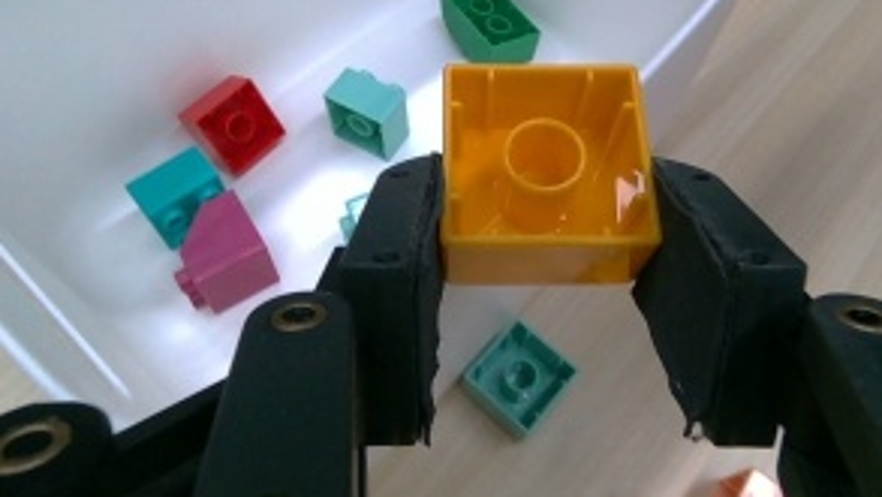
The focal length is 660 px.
Exceeds 60 mm in width: the pink block at (224, 257)? Answer yes or no.
no
Give me the range from the camera to the red block at (242, 121). Measure in mm. No need to be exact.
Its depth is about 290 mm.
What's the z-distance of the white bin from the camera? Measure in mm. No need to be exact.
Close to 205 mm.
Estimate the camera's range to the dark green block at (495, 22). Measure in mm. No need to be exact.
Approximately 334 mm.
Can you tell how far the pink block at (224, 257) is from the camera? Measure in mm. No need to be exact.
It's roughly 242 mm from the lens.
